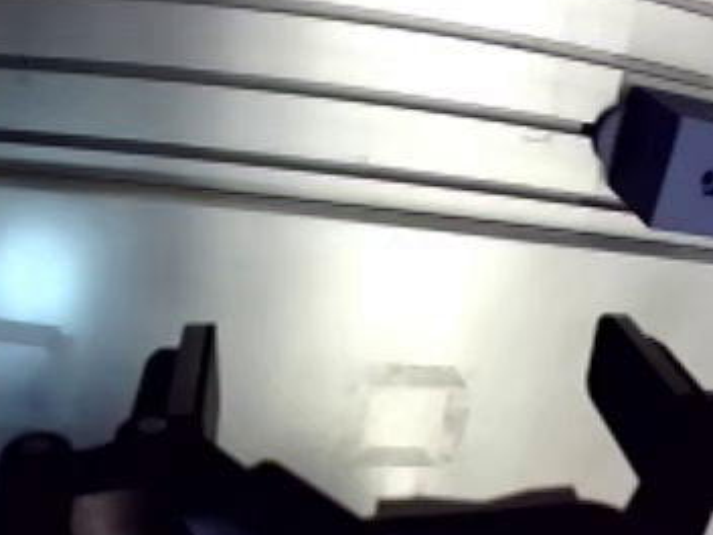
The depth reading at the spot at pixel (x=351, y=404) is 57.3 cm.
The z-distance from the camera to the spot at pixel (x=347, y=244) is 51.1 cm.
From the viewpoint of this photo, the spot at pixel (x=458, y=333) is 55.4 cm away.
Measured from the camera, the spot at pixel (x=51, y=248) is 48.8 cm away.
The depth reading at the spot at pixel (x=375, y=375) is 56.3 cm.
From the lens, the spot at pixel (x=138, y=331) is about 52.6 cm away.
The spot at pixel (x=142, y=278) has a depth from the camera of 50.6 cm.
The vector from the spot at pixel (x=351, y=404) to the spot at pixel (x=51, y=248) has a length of 24.4 cm.
